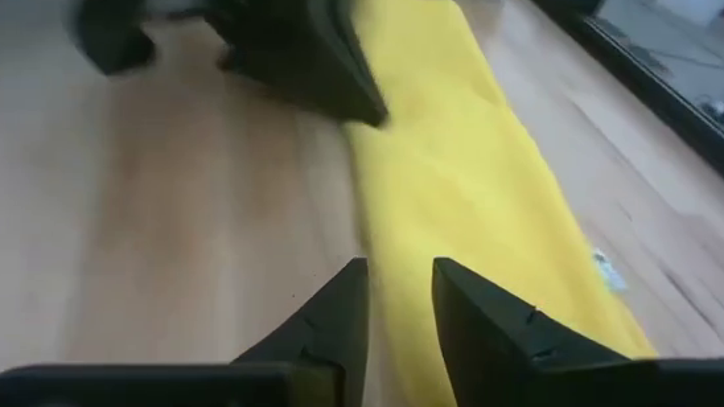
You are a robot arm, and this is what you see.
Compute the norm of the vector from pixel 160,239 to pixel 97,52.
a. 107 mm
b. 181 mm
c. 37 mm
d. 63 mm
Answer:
d
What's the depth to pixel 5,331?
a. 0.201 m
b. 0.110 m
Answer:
b
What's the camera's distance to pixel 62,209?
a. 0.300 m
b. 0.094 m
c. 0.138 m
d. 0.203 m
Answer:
c
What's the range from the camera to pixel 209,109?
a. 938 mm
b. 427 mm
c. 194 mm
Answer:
c
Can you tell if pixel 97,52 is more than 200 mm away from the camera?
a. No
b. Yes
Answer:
a
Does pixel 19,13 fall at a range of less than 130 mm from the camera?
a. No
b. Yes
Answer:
a
